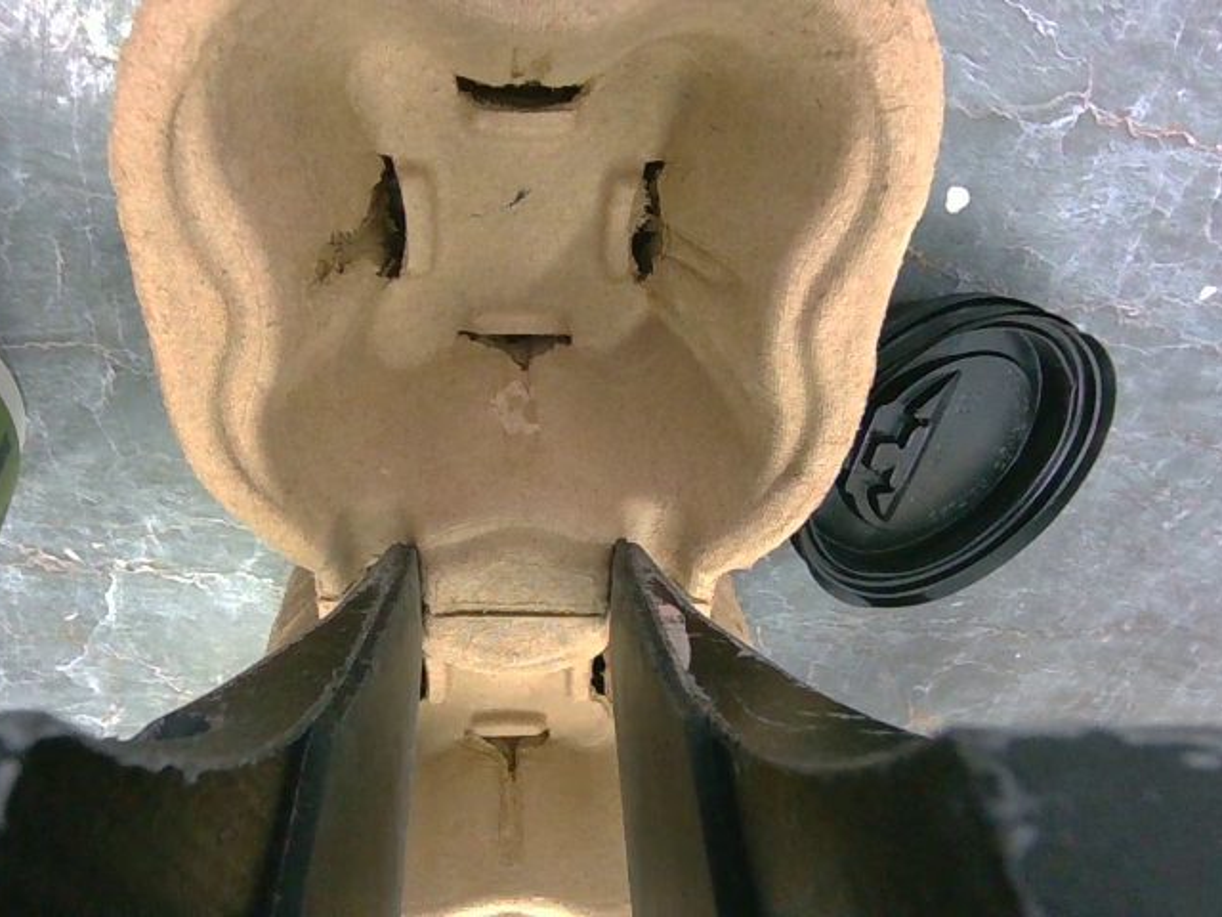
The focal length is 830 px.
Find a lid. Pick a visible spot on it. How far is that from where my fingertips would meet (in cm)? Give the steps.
Where the fingertips would meet: at (516, 564), depth ~ 14.9 cm
Lid: at (970, 457), depth ~ 23.8 cm
Forward = object depth - fingertip depth = 23.8 - 14.9 = 8.9 cm
Right of the fingertips ~ 13.0 cm
Down from the fingertips ~ -2.0 cm
Distance = sqrt(forward**2 + right**2 + down**2) = sqrt(8.9**2 + 13.0**2 + (-2.0)**2) = 15.9 cm
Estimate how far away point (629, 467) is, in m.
0.149
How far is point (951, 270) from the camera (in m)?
0.220
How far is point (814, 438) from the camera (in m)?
0.126
